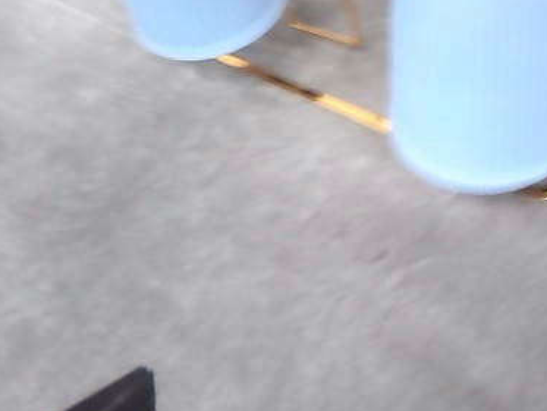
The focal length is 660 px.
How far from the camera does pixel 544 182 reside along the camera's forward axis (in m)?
0.29

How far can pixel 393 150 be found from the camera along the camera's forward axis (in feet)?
1.07

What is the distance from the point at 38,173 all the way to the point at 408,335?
0.23m

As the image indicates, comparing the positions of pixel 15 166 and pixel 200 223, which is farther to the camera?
pixel 15 166

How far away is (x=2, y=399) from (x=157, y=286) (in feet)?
0.27

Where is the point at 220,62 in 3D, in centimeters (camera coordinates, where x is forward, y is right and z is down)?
(39.6, -3.0, -8.3)

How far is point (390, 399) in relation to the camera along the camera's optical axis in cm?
26.0

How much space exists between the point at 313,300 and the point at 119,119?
16.9 cm

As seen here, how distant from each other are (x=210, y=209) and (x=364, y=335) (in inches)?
4.23

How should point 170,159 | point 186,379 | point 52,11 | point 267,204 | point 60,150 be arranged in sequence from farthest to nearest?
1. point 52,11
2. point 60,150
3. point 170,159
4. point 267,204
5. point 186,379

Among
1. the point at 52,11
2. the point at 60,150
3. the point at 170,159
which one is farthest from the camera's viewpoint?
the point at 52,11

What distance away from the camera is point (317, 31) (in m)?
0.39

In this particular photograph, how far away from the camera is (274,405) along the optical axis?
27.4 cm

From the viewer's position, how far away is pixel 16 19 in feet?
1.55

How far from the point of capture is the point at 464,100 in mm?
229

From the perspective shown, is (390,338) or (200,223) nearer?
(390,338)

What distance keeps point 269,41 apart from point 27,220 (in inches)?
6.51

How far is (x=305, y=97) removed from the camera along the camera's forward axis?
363 mm

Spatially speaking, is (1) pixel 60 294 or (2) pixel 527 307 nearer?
(2) pixel 527 307

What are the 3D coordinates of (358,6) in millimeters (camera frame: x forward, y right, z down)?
(389, 50, -116)

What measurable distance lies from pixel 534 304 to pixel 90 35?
12.59 inches

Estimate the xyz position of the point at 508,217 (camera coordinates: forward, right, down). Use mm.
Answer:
(288, 105, 5)

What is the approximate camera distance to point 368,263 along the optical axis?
29.7 cm
